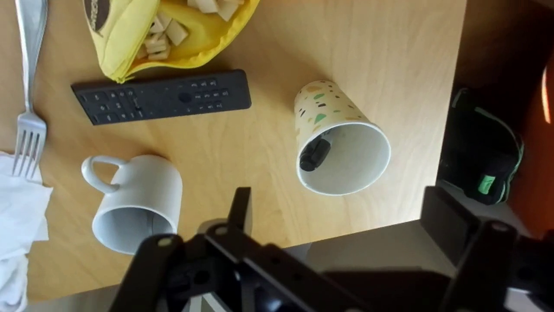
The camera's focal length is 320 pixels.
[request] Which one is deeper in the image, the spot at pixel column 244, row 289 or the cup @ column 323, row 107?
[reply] cup @ column 323, row 107
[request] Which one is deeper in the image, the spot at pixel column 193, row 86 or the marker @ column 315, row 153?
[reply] spot at pixel column 193, row 86
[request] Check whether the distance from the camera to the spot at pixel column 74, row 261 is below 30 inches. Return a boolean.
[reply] true
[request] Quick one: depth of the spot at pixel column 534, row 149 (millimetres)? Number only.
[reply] 1004
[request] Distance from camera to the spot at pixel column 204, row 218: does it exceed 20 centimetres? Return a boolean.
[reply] true
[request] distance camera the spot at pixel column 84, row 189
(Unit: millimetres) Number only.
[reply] 412
